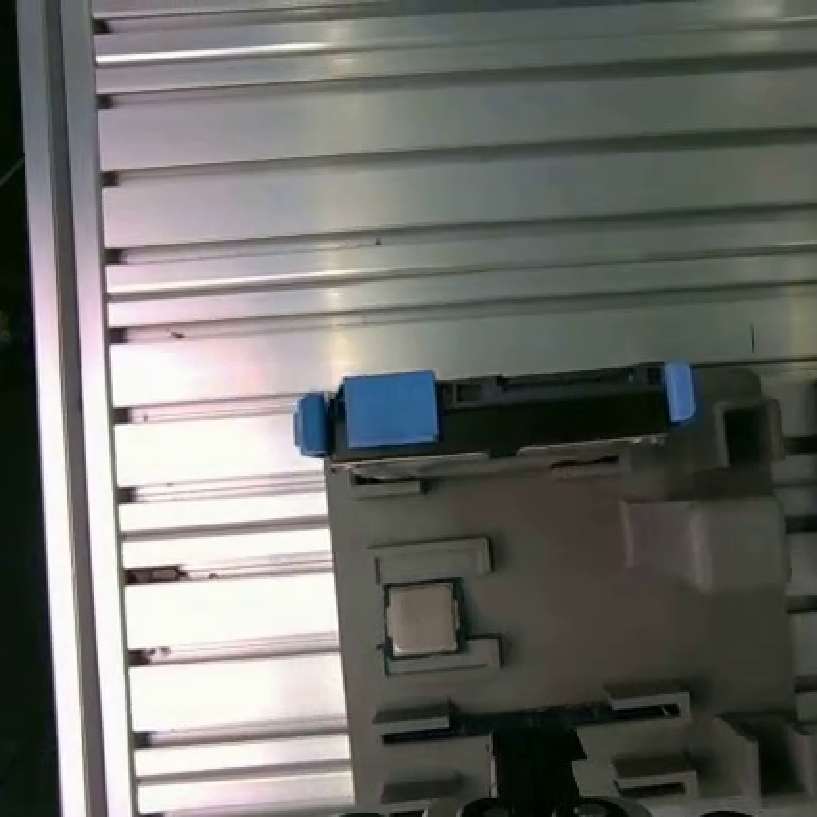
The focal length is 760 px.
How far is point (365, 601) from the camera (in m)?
0.366
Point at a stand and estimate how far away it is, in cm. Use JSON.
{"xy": [545, 557], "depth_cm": 37.0}
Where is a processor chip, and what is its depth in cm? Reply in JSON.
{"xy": [420, 618], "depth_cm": 35.8}
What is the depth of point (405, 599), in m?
0.360
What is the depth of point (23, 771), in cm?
117.9
